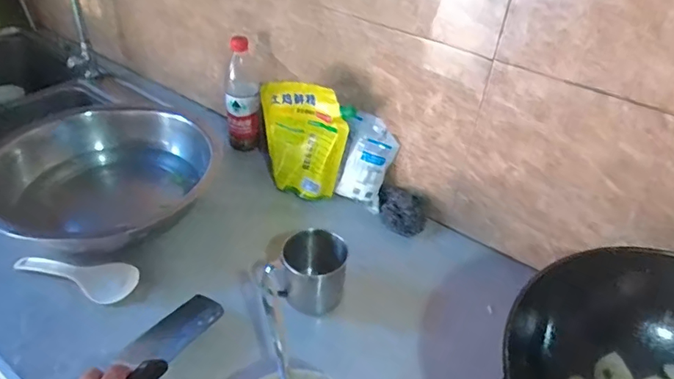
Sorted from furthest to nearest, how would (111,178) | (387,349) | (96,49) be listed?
1. (96,49)
2. (111,178)
3. (387,349)

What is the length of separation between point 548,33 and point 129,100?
1063mm

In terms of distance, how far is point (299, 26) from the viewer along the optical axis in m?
0.85

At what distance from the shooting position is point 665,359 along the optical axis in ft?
1.83

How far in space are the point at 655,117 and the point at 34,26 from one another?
4.521 ft

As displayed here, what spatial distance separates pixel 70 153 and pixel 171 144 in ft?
0.62

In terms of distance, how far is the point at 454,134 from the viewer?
760 millimetres

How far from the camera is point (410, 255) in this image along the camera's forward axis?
0.80 m

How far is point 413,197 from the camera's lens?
0.84m

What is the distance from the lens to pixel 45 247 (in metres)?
0.74

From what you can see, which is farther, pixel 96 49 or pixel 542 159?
pixel 96 49

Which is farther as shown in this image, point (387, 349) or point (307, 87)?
point (307, 87)

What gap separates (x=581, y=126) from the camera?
640 mm

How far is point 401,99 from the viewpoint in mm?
788

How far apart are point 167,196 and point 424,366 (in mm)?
630

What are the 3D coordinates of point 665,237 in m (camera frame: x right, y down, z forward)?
(0.421, 0.062, 0.637)

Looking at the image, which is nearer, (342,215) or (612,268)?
(612,268)

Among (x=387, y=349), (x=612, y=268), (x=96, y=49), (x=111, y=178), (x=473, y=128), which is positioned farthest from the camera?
(x=96, y=49)

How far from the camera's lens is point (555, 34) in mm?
608

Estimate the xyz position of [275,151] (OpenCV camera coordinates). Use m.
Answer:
(-0.110, -0.068, 0.889)

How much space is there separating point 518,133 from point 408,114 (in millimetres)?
176

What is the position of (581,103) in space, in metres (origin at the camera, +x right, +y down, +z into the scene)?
(0.308, -0.108, 0.627)

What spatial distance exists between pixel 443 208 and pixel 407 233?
0.255ft
